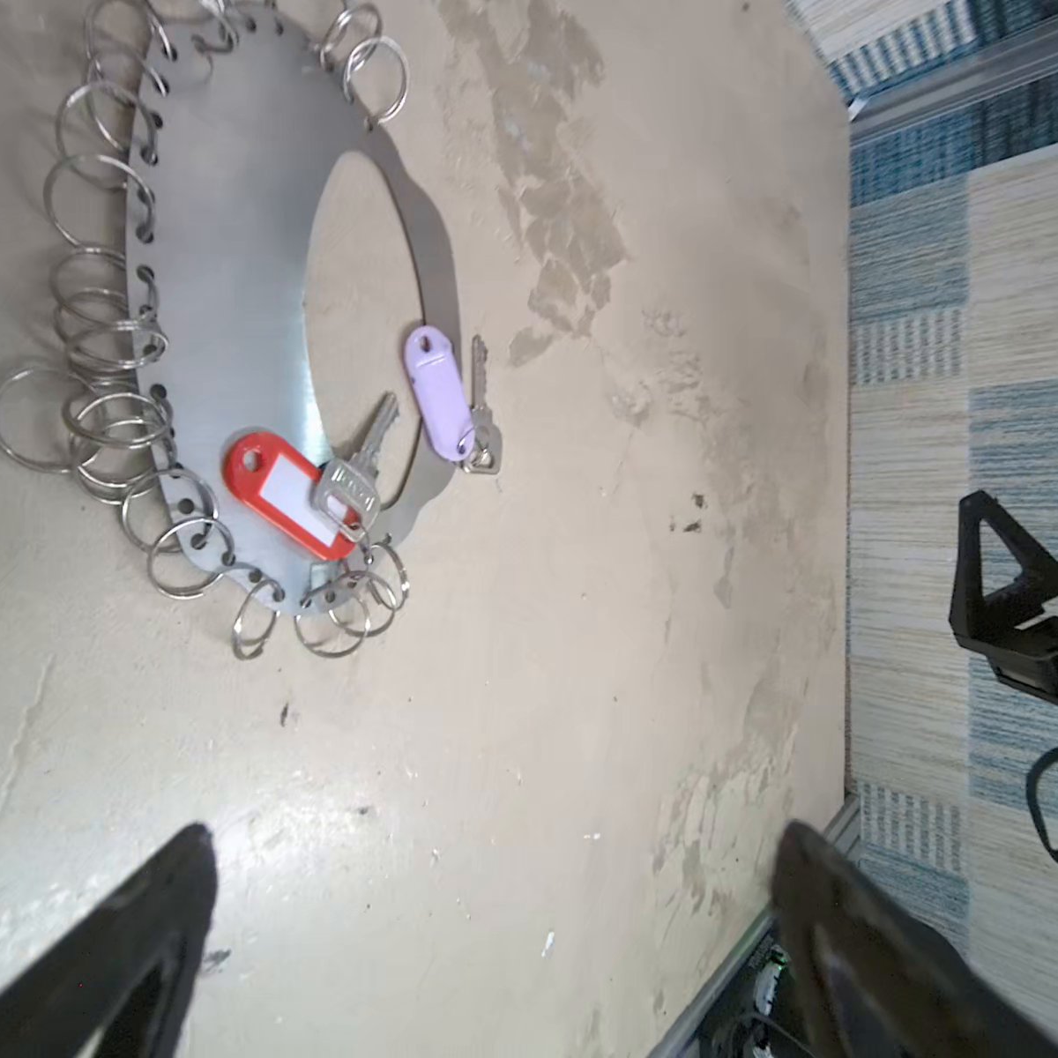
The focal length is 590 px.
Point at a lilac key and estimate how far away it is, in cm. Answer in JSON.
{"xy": [430, 361], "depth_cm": 22.2}
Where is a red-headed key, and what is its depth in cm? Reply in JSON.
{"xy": [271, 475], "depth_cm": 17.9}
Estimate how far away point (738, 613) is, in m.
0.427
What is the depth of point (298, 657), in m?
0.188
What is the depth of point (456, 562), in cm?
23.4
